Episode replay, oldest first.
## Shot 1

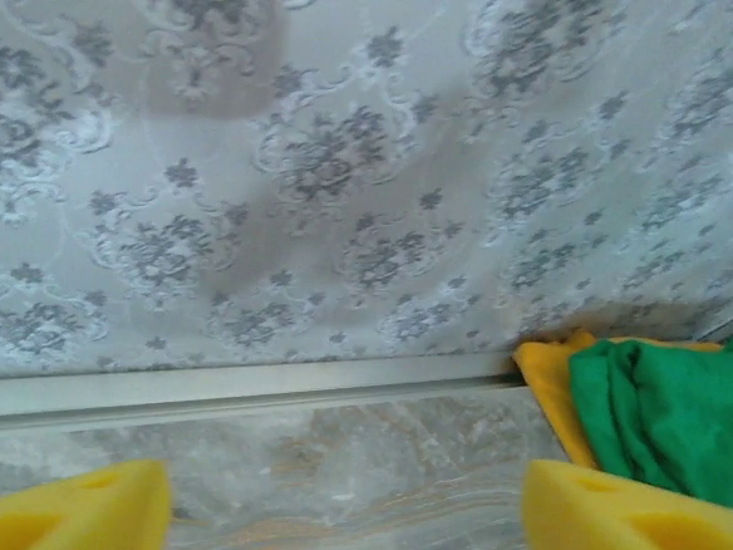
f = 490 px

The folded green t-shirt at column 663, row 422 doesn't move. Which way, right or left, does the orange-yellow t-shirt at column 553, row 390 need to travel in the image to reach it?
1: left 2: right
2
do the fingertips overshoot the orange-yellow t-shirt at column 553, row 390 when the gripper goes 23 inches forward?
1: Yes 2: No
1
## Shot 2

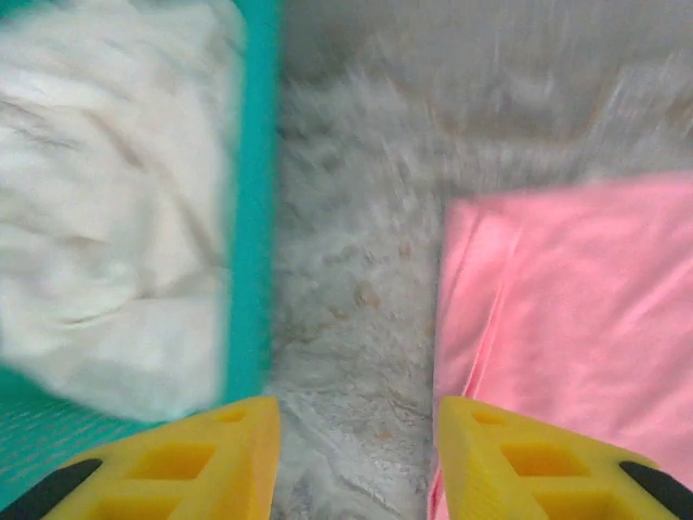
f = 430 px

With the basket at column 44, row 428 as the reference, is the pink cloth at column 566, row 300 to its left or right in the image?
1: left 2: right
2
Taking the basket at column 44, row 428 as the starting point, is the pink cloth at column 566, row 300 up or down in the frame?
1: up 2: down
1
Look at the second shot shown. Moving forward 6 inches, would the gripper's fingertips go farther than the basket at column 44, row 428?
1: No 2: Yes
2
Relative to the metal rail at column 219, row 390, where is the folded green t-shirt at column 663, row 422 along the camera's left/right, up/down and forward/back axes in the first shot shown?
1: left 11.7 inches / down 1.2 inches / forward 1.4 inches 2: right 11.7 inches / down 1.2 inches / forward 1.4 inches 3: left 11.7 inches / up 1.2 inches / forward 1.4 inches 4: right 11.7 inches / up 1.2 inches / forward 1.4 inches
2
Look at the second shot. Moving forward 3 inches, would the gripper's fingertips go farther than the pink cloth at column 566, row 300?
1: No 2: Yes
1
